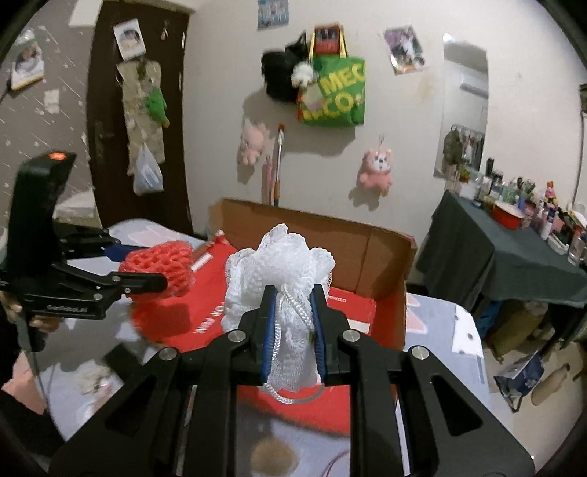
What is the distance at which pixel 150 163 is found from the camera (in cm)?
111.6

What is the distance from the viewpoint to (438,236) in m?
1.003

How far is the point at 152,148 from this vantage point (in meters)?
1.183

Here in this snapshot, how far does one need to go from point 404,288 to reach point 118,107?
4.918 feet

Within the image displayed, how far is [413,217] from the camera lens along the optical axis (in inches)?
45.34

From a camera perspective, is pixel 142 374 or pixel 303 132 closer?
pixel 142 374

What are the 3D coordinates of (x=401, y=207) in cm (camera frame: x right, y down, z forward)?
(61.2, -15.1, 115.6)

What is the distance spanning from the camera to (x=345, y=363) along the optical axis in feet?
0.213

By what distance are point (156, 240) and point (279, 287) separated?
0.501 m

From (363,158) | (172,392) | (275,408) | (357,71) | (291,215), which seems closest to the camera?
(172,392)

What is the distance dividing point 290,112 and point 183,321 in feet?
3.875

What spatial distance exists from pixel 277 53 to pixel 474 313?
4.577ft

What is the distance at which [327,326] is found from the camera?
84mm

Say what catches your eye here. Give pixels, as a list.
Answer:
- red net (157, 268)
- white mesh bath puff (279, 268)
- dark-clothed side table (513, 257)

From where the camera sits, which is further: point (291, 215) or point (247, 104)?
point (247, 104)

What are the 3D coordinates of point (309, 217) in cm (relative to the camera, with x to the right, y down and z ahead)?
(2.7, -2.7, 35.0)

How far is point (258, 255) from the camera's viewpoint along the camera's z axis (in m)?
0.135

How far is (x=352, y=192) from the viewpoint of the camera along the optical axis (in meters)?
1.223
